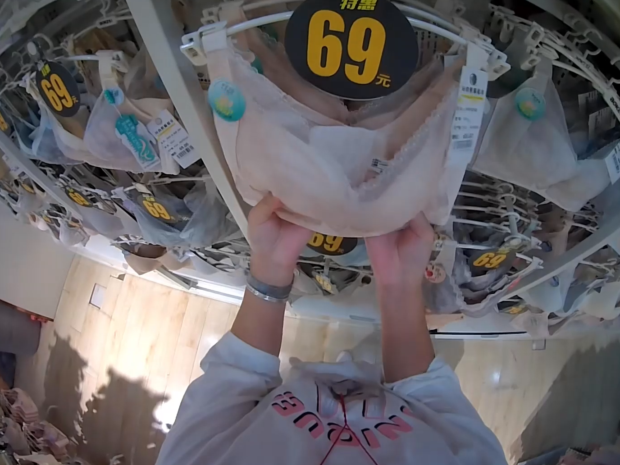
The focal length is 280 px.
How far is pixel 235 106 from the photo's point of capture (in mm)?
205

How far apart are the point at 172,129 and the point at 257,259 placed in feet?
0.702

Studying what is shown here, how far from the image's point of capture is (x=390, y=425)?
25.5 cm

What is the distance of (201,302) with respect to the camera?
1634mm

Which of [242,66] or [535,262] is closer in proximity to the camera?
[242,66]

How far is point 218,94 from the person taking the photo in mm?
205

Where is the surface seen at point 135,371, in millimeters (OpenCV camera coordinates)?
(-1098, 898, 1347)

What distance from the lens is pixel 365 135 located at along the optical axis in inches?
10.34

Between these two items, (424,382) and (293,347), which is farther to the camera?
(293,347)

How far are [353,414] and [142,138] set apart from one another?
456mm

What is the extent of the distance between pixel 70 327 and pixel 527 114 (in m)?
2.563

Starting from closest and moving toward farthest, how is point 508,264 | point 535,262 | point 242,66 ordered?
point 242,66
point 535,262
point 508,264

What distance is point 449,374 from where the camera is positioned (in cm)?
34.9

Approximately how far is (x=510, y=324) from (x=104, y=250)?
7.862 feet

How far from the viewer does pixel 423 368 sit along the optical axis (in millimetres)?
353

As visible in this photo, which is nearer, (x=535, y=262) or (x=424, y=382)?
(x=424, y=382)

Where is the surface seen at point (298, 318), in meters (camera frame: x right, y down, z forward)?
(-0.058, 0.470, 1.470)

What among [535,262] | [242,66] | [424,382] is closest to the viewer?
[242,66]

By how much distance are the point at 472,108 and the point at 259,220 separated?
0.239m

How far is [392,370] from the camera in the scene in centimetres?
37.0

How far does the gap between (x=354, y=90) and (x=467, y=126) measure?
0.103 m

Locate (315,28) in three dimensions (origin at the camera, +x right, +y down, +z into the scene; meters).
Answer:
(0.007, -0.148, 0.161)

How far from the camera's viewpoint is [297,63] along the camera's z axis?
194mm
